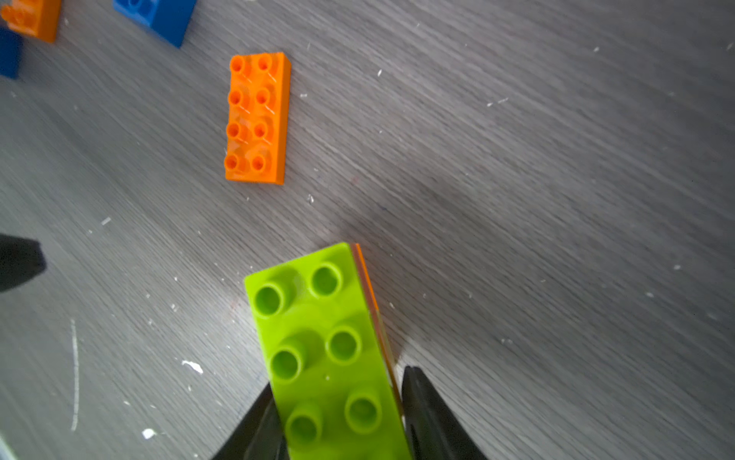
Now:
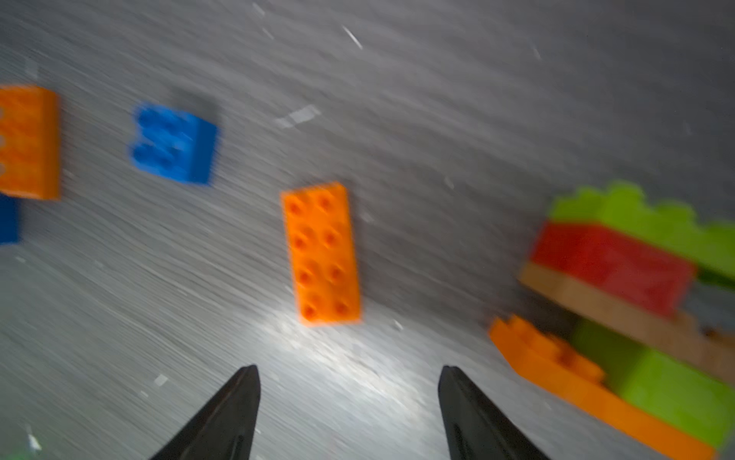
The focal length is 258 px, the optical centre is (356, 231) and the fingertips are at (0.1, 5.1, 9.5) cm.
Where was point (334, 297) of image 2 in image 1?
[255, 153]
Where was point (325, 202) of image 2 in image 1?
[264, 65]
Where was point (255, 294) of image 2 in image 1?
[196, 153]
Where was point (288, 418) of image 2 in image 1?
[203, 271]
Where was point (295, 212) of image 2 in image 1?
[237, 70]
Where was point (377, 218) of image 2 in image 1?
[311, 96]
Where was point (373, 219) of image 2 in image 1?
[307, 96]
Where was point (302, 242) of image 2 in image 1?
[239, 98]
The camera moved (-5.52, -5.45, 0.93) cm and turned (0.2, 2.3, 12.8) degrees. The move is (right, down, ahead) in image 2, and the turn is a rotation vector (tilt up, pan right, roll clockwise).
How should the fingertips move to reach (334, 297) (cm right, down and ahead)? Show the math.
Same point in image 1: (255, 153)
Lens distortion: small, but non-square pixels can throw off triangulation
Estimated depth ≈ 12.6 cm
Right of the camera ≈ -1.1 cm
Down from the camera ≈ 3.0 cm
From the fingertips = (right, down, depth) - fingertips = (-1.1, 3.0, 12.6) - (0.1, 5.1, 9.5) = (-1.2, -2.1, 3.1) cm
Would closing now pinch that exact spot? no
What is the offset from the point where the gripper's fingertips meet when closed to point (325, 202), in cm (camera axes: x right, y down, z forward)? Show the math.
Same point in image 1: (264, 65)
Lens distortion: small, but non-square pixels can throw off triangulation
Estimated depth ≈ 12.4 cm
Right of the camera = (x - centre x) × depth / focal length = (325 - 356) × 12.4 / 258 = -1.5 cm
Down from the camera = (y - centre y) × depth / focal length = (202 - 231) × 12.4 / 258 = -1.4 cm
From the fingertips = (right, down, depth) - fingertips = (-1.5, -1.4, 12.4) - (0.1, 5.1, 9.5) = (-1.6, -6.5, 2.9) cm
Would closing now pinch that exact spot? no
